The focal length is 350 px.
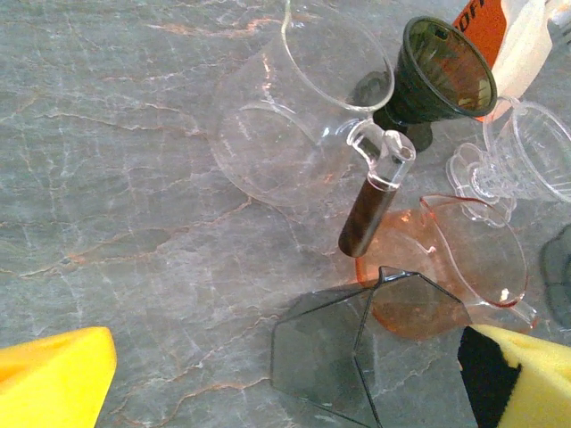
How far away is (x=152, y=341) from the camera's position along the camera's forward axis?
0.208 meters

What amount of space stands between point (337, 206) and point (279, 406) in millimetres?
160

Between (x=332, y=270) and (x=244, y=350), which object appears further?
(x=332, y=270)

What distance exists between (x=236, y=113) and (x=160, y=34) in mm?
92

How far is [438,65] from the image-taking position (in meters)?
0.341

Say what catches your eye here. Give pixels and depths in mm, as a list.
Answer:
- orange dripper [464, 259]: 239 mm
- faceted grey dripper [339, 357]: 167 mm

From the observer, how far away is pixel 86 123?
0.238m

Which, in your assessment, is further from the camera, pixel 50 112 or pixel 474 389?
pixel 50 112

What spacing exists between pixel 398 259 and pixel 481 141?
0.758 ft

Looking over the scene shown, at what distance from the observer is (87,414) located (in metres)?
0.084

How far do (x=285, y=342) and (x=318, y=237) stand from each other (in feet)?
0.284

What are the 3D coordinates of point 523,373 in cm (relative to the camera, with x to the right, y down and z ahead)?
(4.8, 3.2, 7.0)

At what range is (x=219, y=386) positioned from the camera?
21.4 centimetres

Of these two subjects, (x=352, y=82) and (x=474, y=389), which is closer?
(x=474, y=389)

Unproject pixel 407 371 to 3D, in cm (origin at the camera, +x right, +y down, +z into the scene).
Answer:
(9.8, 12.2, 27.2)

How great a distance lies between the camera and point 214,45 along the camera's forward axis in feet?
1.014

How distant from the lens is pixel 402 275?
18.2 cm

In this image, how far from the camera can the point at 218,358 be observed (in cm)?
21.9
